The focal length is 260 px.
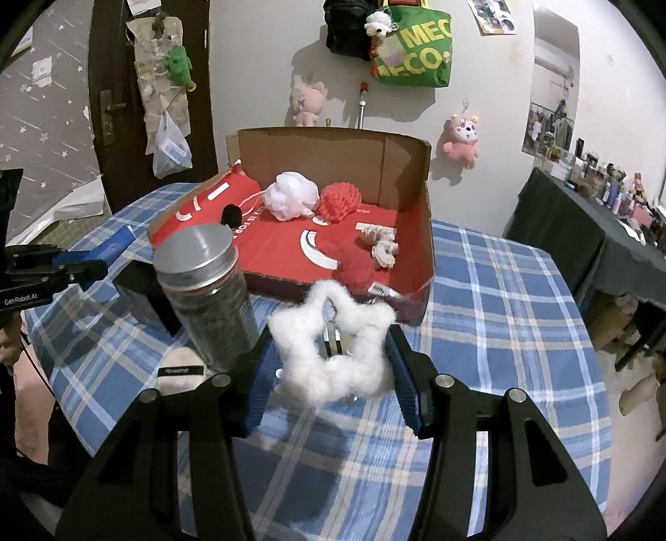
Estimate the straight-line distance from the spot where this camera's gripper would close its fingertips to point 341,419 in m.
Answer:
0.099

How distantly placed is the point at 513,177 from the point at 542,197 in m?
0.224

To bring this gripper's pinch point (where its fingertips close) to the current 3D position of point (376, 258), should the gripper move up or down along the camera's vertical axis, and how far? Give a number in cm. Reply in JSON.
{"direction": "up", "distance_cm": 4.5}

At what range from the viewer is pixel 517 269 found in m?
0.328

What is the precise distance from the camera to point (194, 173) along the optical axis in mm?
1316

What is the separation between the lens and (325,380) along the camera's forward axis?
0.309ft

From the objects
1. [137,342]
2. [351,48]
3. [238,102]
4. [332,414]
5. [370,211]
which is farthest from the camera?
[238,102]

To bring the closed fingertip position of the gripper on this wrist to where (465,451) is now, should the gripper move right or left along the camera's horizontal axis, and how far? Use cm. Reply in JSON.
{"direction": "right", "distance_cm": 3.1}

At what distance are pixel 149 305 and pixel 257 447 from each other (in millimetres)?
160

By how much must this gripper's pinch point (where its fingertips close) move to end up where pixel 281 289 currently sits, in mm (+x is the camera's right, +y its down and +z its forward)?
(-52, -12, 133)

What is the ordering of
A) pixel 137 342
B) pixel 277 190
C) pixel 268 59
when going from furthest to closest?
pixel 268 59 > pixel 277 190 > pixel 137 342

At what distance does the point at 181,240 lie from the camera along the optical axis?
15.0 centimetres

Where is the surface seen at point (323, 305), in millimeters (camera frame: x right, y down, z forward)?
(-4, 19, 121)

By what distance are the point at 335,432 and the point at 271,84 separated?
4.815 ft

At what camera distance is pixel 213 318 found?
15.3 centimetres

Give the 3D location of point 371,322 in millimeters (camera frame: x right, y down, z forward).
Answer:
(19, 26, 116)

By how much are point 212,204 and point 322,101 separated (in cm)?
96.1

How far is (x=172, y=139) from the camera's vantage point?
0.934 m

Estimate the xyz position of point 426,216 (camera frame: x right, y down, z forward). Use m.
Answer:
(0.118, -0.061, 0.299)

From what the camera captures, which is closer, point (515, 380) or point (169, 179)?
point (515, 380)

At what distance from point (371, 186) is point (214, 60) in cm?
145.4

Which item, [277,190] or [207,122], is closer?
[277,190]

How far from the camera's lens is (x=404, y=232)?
0.385 metres

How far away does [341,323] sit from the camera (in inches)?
4.61

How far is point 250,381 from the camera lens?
7.5 centimetres

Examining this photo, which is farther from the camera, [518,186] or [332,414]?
[518,186]

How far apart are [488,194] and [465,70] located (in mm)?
641
